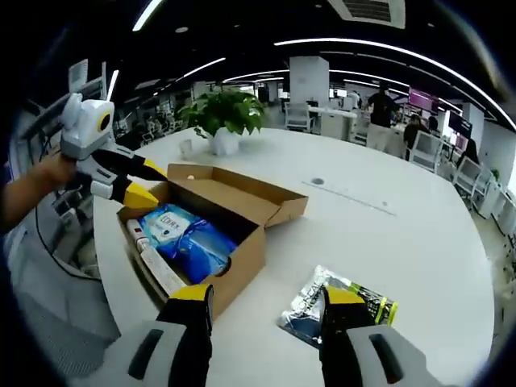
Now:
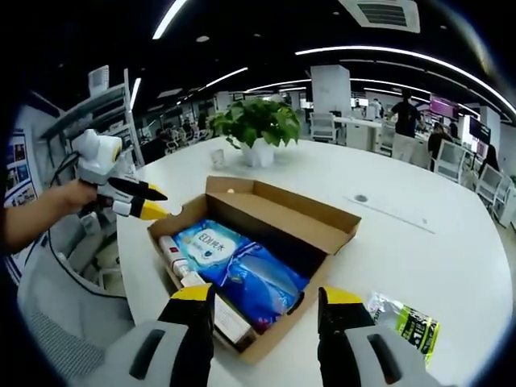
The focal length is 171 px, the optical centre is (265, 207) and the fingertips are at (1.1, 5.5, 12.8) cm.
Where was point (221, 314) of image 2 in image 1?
[167, 278]
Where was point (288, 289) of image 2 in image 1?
[223, 257]
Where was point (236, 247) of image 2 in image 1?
[188, 225]
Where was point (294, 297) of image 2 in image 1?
[226, 263]
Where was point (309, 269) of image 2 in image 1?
[240, 239]
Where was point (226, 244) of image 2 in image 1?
[181, 223]
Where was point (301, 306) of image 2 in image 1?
[231, 272]
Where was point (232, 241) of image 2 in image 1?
[187, 220]
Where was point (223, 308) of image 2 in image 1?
[170, 274]
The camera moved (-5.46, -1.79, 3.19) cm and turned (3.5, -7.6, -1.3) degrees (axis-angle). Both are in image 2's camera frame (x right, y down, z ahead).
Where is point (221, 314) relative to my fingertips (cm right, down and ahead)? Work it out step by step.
Match in image 1: (167, 278)
Lens distortion: too large to triangulate
Estimated depth ~ 15.9 cm
Right of the camera ~ -4.9 cm
Down from the camera ~ 11.9 cm
Offset = (right, down, depth) - fingertips = (-4.9, 11.9, 15.9) - (1.1, 5.5, 12.8) = (-6.0, 6.4, 3.1) cm
Between the fingers? no
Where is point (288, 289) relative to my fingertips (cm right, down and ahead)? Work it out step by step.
Match in image 1: (223, 257)
Lens distortion: too large to triangulate
Estimated depth ~ 19.1 cm
Right of the camera ~ 2.8 cm
Down from the camera ~ 10.0 cm
Offset = (right, down, depth) - fingertips = (2.8, 10.0, 19.1) - (1.1, 5.5, 12.8) = (1.7, 4.5, 6.3) cm
Between the fingers? no
